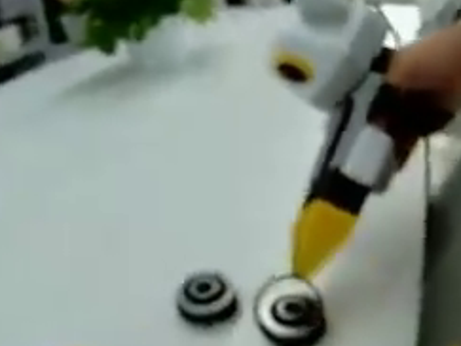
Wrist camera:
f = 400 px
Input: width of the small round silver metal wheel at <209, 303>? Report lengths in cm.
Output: 4.3 centimetres
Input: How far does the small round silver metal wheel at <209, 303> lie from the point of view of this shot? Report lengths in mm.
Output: 266 millimetres
